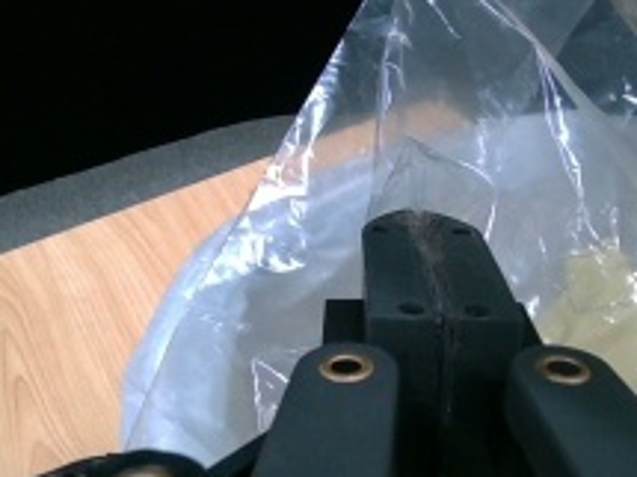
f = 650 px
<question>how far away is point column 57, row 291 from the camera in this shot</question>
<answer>Approximately 515 millimetres</answer>
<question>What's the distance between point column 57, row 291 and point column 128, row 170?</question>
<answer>Approximately 1119 millimetres</answer>
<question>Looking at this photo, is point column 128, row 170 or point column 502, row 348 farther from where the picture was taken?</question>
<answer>Point column 128, row 170</answer>
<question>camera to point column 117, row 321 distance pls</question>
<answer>Approximately 490 millimetres</answer>
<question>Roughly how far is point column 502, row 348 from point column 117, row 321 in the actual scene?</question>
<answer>Approximately 445 millimetres</answer>
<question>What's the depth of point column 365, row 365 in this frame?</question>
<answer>Approximately 75 millimetres</answer>
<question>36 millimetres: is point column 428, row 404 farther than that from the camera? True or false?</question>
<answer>True</answer>
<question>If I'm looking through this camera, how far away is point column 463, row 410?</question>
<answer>Approximately 83 millimetres</answer>
